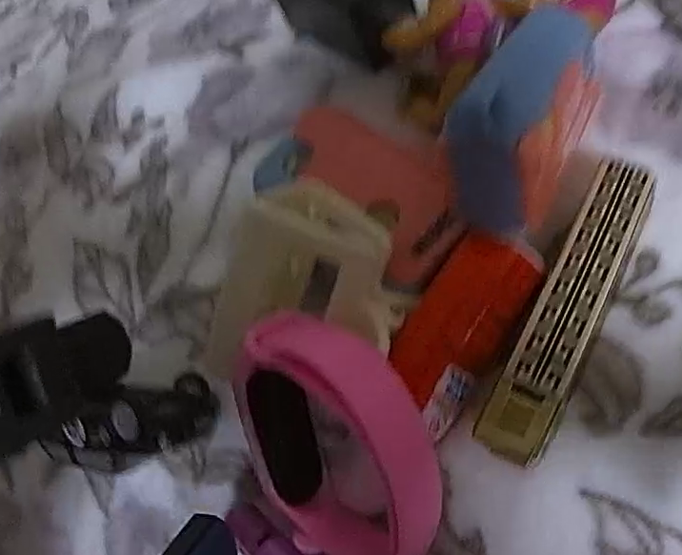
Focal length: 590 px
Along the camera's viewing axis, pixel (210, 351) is 148 millimetres out.
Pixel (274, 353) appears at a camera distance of 121 millimetres.
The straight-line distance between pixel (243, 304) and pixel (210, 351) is 17 millimetres.
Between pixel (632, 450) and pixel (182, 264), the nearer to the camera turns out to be pixel (632, 450).
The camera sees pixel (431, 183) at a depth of 153 millimetres.
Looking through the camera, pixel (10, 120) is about 302 millimetres away.
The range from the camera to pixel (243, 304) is 140 millimetres.
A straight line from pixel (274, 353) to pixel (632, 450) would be 88 millimetres long.
